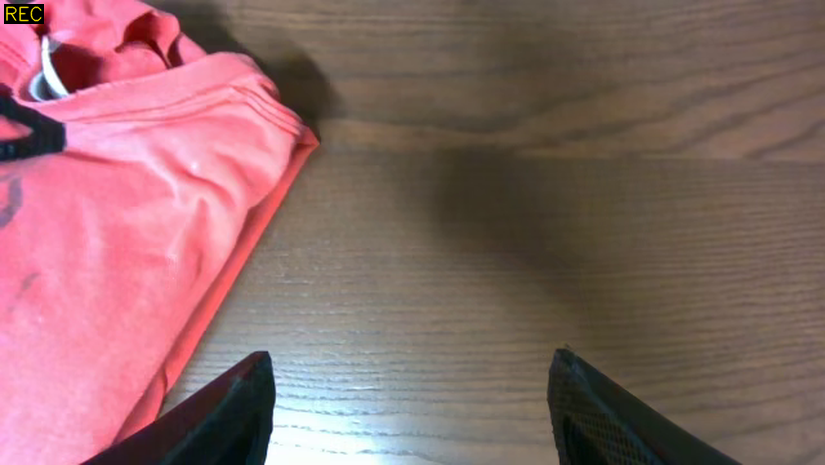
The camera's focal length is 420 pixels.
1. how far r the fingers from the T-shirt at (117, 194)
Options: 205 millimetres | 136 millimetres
205 millimetres
